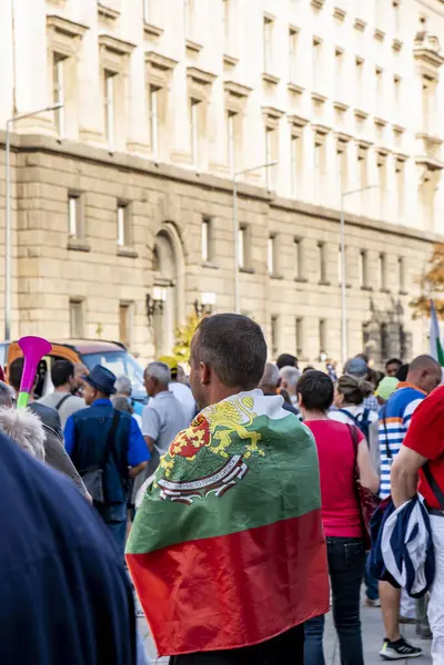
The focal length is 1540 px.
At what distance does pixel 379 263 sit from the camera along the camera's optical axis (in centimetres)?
6259

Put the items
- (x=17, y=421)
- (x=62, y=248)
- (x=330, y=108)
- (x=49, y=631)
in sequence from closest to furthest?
(x=49, y=631) → (x=17, y=421) → (x=62, y=248) → (x=330, y=108)

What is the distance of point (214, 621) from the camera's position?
4461 mm

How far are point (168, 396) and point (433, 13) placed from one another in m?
59.5

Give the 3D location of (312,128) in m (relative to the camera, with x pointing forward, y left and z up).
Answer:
(56.47, -3.32, 7.52)

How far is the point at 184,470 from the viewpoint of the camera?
4.56 metres

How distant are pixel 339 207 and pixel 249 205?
10011mm

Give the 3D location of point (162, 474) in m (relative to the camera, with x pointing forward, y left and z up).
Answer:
(4.59, 0.18, -0.43)

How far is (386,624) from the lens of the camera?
9477mm

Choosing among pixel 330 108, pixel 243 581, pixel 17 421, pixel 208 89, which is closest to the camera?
pixel 17 421

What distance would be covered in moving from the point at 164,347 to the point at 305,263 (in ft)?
39.2

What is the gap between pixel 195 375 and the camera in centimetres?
477

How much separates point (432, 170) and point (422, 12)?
693 centimetres

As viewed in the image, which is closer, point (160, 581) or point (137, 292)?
point (160, 581)

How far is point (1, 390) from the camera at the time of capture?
4.50m

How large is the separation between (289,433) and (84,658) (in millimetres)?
3076

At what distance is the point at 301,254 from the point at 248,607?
51.0 meters

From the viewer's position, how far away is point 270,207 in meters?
52.3

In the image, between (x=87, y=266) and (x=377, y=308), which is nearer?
(x=87, y=266)

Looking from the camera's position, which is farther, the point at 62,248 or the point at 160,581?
the point at 62,248

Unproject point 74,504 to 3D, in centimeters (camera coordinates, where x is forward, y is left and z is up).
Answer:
(178, 17, -20)

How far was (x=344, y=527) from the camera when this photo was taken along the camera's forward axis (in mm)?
7652

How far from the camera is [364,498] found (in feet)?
25.3
